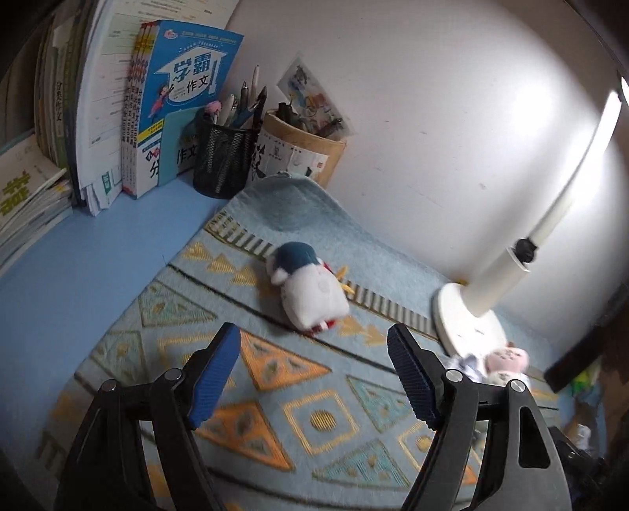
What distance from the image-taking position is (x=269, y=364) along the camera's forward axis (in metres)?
0.161

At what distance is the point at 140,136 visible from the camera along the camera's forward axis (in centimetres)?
17.2

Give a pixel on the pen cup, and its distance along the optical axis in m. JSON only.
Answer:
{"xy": [224, 157], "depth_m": 0.247}

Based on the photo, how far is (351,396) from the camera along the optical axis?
16.3 cm

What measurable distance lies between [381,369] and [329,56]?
1.092 ft

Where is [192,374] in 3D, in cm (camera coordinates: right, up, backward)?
(-4.1, -3.9, -7.0)

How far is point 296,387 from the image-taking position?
15.6 cm

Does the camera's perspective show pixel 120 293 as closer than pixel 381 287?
Yes

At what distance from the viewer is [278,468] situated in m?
0.109

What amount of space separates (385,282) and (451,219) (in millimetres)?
128

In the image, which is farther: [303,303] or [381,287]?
[381,287]

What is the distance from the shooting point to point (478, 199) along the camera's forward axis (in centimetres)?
25.4

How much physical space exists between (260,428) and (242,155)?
0.262m

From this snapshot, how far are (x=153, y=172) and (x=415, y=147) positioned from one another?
12.27 inches

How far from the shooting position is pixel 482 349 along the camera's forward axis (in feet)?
0.745

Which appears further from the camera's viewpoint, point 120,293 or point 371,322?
point 371,322

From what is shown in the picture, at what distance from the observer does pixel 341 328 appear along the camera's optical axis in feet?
0.678

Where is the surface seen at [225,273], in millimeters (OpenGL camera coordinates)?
(-76, -10, -202)
